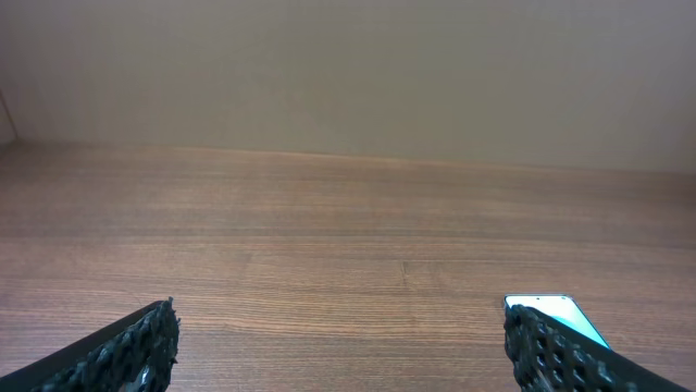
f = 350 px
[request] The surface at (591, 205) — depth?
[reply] 0.533 meters
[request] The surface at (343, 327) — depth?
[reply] 0.308 meters
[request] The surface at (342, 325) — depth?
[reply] 0.310 meters
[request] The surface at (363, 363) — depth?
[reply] 0.278 meters
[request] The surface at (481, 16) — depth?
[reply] 0.523 meters
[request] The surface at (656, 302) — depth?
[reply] 0.360 meters
